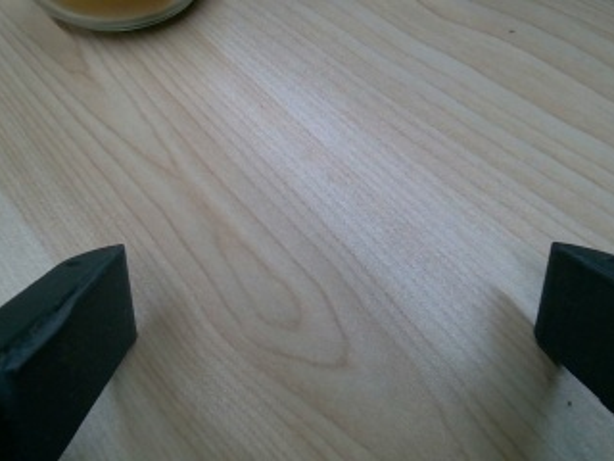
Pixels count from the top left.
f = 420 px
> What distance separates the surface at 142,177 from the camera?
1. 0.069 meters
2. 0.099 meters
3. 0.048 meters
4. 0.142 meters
2
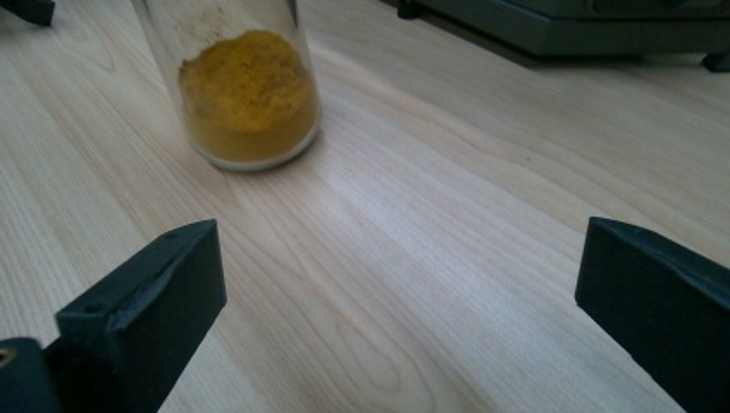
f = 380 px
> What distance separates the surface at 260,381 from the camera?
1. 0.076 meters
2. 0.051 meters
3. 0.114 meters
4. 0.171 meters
3
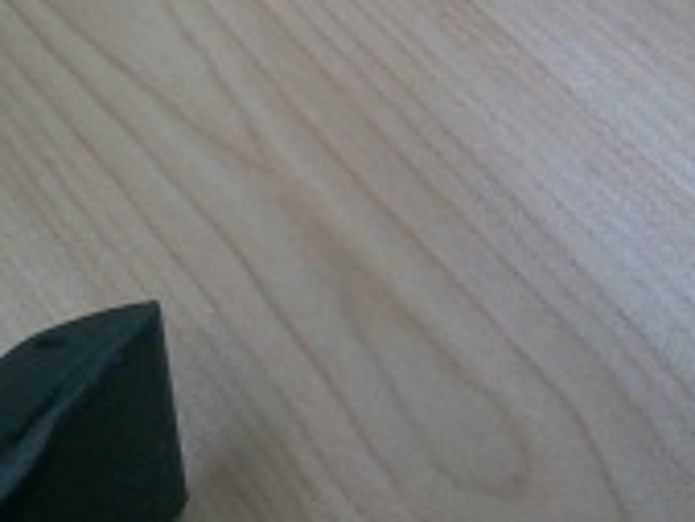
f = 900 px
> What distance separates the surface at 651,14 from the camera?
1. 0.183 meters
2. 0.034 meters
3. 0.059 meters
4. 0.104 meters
4
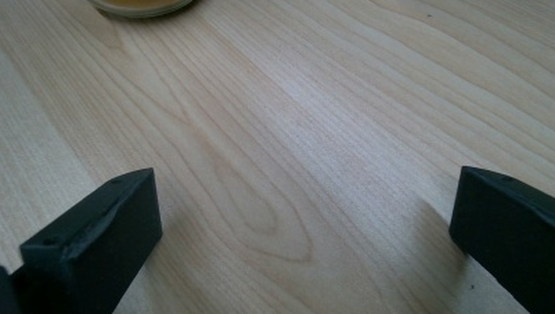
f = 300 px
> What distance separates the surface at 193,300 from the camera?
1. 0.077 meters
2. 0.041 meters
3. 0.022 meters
1
